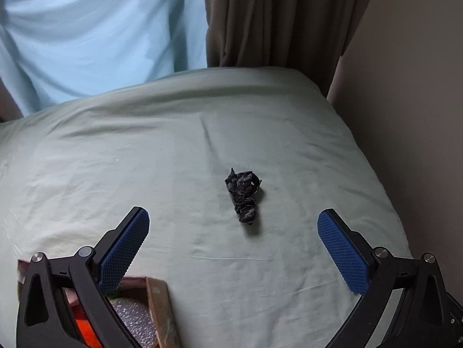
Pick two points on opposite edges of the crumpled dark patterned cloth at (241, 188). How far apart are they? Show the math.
Physical span ≈ 8.7 cm
Opposite edges: (237, 215), (244, 171)
Span in pixels = √((244 - 237)² + (215 - 171)²) = 45 px
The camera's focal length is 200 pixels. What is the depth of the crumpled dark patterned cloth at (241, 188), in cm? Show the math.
Depth = focal length × physical span / span in pixels = 200 × 8.7 / 45 = 38.7 cm
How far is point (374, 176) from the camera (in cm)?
43.8
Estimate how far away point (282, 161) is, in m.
0.47
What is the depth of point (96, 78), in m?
0.70
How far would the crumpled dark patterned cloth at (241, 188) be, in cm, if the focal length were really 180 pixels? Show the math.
Depth = focal length × physical span / span in pixels = 180 × 8.7 / 45 = 34.8 cm
